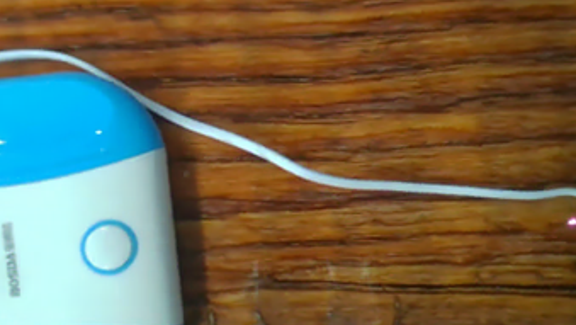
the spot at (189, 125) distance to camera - 15.4 in
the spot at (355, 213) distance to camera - 15.4 in
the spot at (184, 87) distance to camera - 15.4 in
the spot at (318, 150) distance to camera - 15.4 in
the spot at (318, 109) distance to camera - 15.4 in
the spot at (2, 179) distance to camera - 14.2 in
